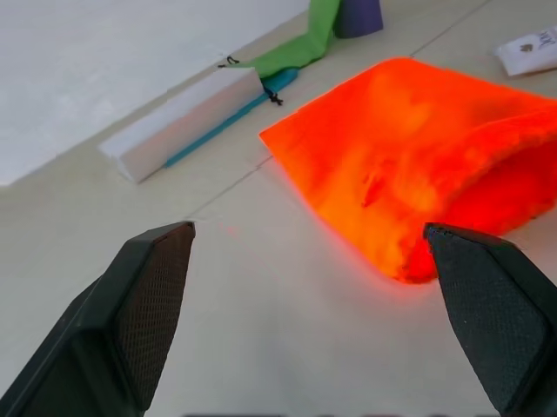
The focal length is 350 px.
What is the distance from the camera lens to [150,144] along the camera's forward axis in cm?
35.6

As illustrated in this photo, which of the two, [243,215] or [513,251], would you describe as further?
[243,215]

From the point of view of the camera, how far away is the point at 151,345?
71 mm

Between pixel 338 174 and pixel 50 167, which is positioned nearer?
pixel 338 174

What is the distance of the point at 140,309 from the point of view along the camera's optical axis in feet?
0.22

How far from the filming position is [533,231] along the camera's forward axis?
0.16 metres

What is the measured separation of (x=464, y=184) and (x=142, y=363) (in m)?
0.13

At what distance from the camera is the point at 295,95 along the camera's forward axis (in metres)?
0.39

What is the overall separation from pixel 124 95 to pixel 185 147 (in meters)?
0.31

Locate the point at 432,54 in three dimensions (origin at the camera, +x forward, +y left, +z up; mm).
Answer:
(344, -154, 157)

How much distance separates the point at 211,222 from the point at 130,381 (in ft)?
0.66

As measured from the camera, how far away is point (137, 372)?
2.54 inches

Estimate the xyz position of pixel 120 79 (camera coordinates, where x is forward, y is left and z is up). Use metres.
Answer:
(0.592, 0.274, 0.226)

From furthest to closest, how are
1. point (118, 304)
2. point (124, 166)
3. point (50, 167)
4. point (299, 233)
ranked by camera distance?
point (50, 167)
point (124, 166)
point (299, 233)
point (118, 304)

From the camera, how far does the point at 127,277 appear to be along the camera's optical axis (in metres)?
0.07

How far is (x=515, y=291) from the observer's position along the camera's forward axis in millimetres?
64

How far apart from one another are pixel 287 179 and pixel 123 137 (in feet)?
0.73

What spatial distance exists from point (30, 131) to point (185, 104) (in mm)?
336

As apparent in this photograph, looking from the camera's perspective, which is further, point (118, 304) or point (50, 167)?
point (50, 167)

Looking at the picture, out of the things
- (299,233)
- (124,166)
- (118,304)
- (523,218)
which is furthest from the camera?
(124,166)

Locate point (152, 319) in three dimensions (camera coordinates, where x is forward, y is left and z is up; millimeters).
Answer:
(71, 26, -23)

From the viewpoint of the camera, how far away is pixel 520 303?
0.206 feet

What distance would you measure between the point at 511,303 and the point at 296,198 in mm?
186
